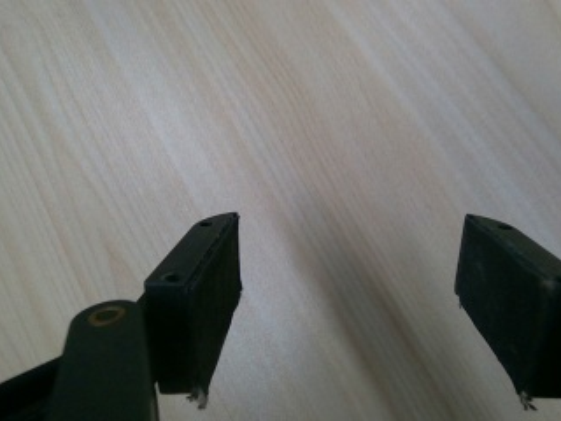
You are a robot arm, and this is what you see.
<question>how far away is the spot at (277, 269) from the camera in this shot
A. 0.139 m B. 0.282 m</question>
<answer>A</answer>
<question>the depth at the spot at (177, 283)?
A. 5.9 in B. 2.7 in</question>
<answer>B</answer>
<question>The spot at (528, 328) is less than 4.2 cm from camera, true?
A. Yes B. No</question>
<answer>B</answer>
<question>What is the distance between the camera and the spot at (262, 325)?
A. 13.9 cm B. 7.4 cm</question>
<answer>A</answer>
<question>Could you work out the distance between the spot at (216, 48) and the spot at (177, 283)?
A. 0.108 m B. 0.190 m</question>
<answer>A</answer>
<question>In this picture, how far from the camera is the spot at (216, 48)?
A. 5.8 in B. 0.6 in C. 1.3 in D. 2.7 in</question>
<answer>A</answer>
